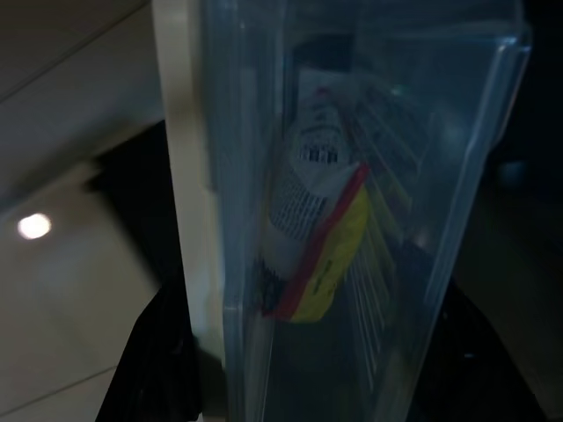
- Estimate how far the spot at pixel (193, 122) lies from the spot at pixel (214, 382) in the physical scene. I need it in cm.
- 5.1 cm
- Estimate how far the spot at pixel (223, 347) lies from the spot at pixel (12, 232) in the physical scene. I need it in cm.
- 76.6 cm
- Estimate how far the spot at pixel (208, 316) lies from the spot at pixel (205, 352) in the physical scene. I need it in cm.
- 0.8 cm
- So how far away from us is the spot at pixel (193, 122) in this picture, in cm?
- 5.5 cm
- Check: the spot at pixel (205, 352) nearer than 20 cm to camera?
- yes
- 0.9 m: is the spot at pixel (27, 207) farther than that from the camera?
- no
